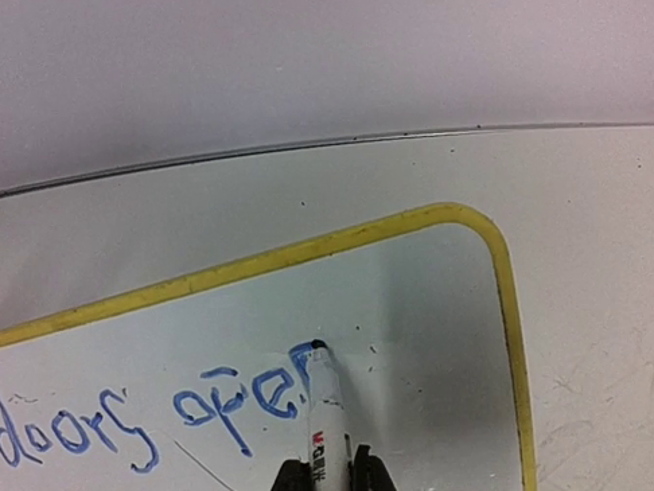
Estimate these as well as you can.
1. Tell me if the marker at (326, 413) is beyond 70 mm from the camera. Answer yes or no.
Yes.
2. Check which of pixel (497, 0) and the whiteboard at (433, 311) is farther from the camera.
Pixel (497, 0).
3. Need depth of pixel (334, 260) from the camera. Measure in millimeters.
138 mm.
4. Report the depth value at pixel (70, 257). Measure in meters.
0.510 m.
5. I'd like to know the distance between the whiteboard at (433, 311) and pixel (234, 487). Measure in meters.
0.099 m.
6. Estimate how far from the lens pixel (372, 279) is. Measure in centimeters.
13.9 cm.
